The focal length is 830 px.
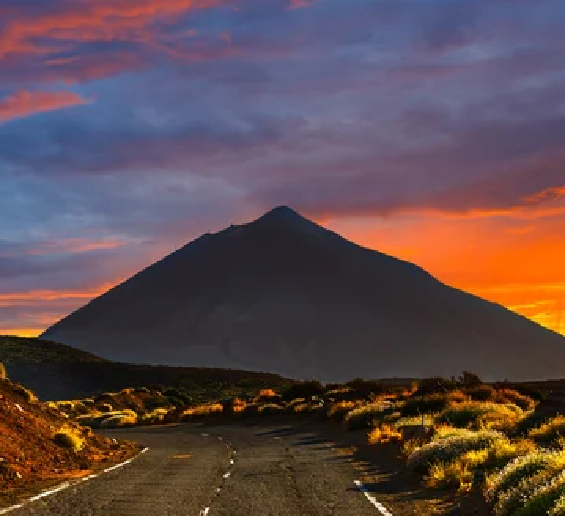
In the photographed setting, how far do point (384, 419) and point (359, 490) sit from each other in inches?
787

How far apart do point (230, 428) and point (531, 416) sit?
77.5 feet

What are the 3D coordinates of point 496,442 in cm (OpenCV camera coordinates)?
(604, 520, 2399)

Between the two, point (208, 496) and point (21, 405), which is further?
point (21, 405)

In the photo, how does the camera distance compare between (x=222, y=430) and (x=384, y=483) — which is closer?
(x=384, y=483)

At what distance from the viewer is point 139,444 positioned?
4066 centimetres

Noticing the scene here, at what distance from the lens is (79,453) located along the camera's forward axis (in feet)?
106

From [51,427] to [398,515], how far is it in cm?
2127

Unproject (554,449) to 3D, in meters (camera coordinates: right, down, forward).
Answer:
(7.78, 5.44, 24.33)

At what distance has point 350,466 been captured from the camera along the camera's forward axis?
27.8 m

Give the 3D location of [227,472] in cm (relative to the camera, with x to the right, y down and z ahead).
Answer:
(-171, 662, 2622)

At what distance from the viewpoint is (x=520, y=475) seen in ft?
59.5

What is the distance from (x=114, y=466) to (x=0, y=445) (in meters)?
3.86

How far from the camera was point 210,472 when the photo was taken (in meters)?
26.3

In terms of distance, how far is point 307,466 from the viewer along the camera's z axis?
2769 centimetres

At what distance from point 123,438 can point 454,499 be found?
29573 millimetres

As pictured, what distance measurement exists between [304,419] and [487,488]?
1435 inches

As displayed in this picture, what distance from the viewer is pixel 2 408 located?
3370 centimetres

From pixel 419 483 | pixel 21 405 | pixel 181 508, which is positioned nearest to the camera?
pixel 181 508

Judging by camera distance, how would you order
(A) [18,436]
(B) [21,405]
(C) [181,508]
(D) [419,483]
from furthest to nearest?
(B) [21,405] > (A) [18,436] > (D) [419,483] > (C) [181,508]

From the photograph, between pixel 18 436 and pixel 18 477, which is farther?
pixel 18 436

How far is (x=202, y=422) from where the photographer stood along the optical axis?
201 feet

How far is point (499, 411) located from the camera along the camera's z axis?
37.5m
